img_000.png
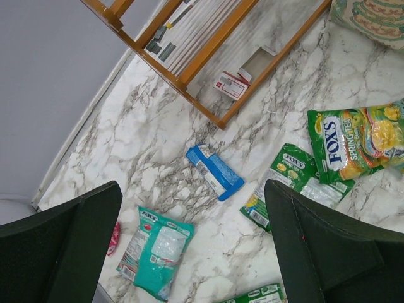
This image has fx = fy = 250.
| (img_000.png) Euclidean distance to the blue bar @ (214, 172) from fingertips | 348 mm |
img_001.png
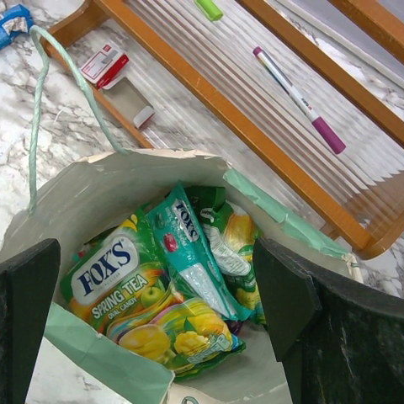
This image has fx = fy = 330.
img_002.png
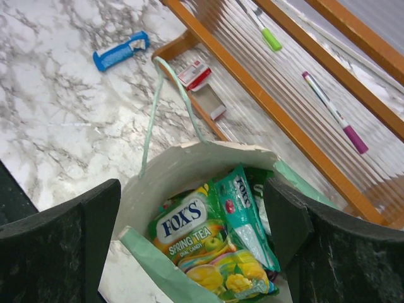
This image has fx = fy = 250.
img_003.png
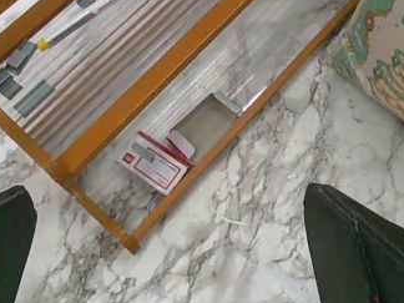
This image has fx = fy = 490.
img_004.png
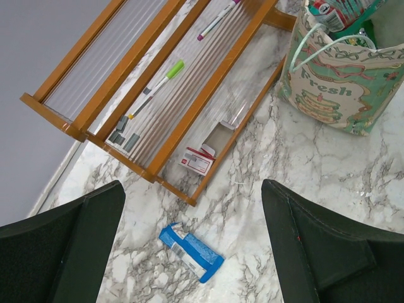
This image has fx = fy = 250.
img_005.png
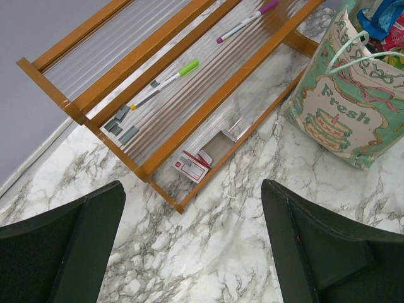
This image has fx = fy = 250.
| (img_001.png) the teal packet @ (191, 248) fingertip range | 160 mm |
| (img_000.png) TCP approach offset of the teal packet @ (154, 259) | 73 mm |
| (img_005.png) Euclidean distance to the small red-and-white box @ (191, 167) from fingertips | 353 mm |
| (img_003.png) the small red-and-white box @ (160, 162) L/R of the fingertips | left |
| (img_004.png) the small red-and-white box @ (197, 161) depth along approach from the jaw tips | 247 mm |
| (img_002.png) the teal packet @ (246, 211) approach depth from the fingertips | 61 mm |
